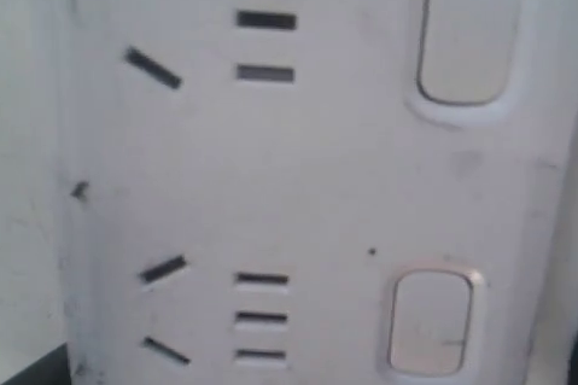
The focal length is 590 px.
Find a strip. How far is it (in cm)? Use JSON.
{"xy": [304, 184], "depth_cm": 7.8}
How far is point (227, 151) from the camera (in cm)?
7.7
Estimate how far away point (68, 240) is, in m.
0.08
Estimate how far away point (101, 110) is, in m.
0.08
